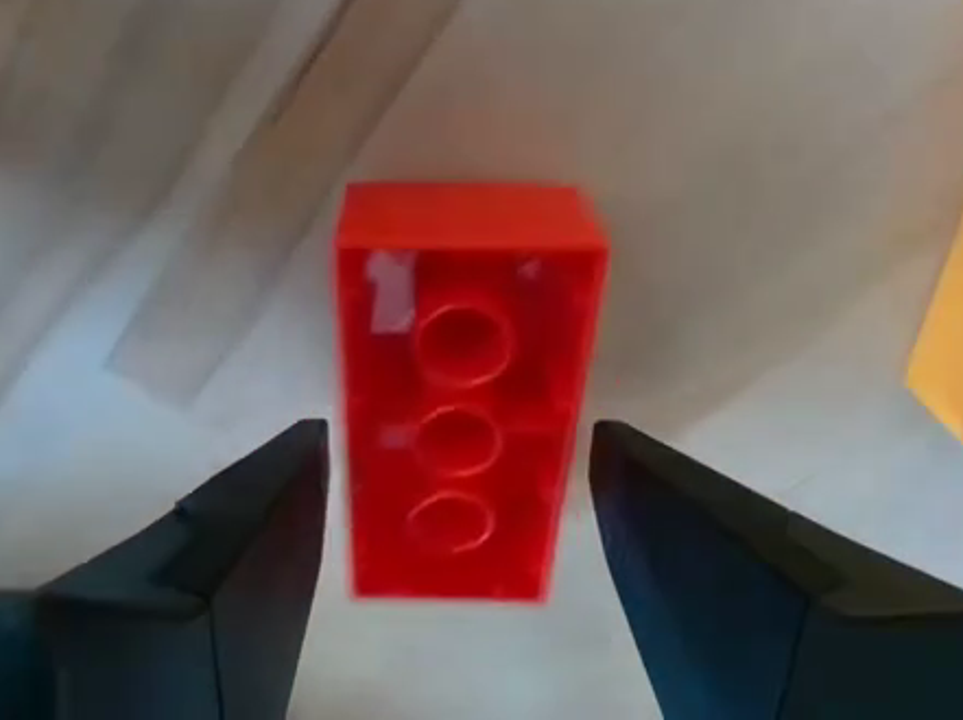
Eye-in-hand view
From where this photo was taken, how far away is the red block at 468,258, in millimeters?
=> 88mm
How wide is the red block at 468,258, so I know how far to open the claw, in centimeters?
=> 3.2cm
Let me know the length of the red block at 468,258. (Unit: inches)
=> 2.6in
